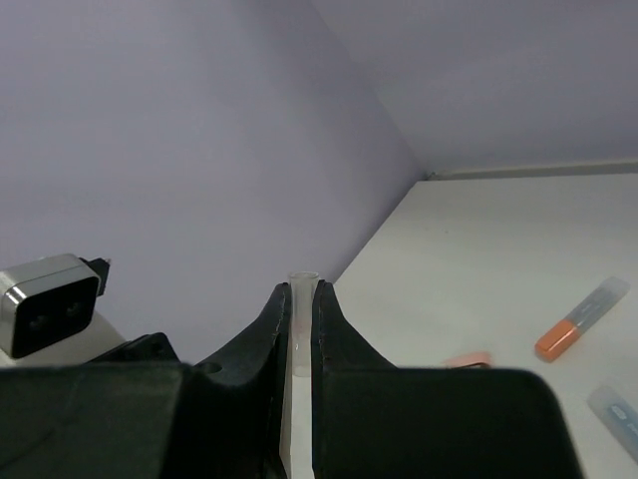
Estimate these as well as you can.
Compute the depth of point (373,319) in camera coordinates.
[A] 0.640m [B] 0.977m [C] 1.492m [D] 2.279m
A
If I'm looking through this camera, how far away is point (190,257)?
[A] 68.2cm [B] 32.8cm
A
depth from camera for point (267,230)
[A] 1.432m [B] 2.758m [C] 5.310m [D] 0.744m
D
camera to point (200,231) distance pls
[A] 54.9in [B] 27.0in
B
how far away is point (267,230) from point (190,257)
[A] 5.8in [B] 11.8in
A
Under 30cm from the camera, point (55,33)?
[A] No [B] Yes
A
